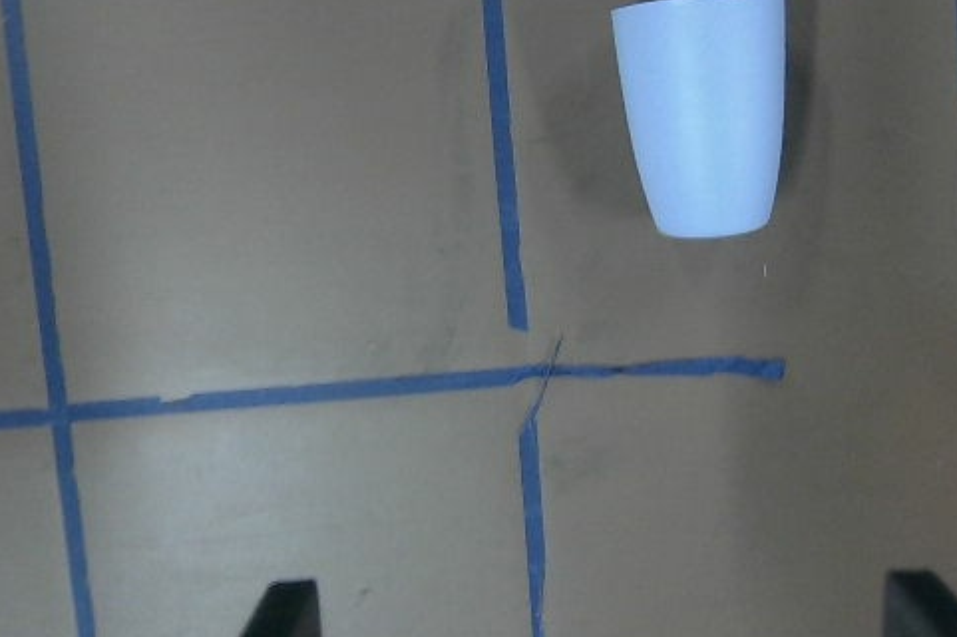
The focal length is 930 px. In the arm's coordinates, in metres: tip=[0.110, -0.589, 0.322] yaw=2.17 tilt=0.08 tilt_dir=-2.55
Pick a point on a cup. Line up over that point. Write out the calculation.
Cup: pixel (697, 56)
Spot straight below the gripper: (556, 360)
Offset right in the picture ~ 0.064 m
Offset up in the picture ~ 0.142 m
Picture right, in the arm's axes = (cos(yaw), sin(yaw)) = (cos(2.17), sin(2.17)) = (-0.564, 0.826)
Picture up, in the arm's axes = (-sin(yaw), cos(yaw)) = (-0.826, -0.564)
Move = offset right * picture right + offset up * picture up = 0.064 * (-0.564, 0.826) + 0.142 * (-0.826, -0.564) = (-0.153, -0.027) m
Goal = tip + move = (0.110, -0.589) + (-0.153, -0.027) = (-0.043, -0.616) m
Length of the move = sqrt((-0.153)**2 + (-0.027)**2) = 0.155 m
Already lined up (within 0.02 m)? 0.155 >= 0.02, so no
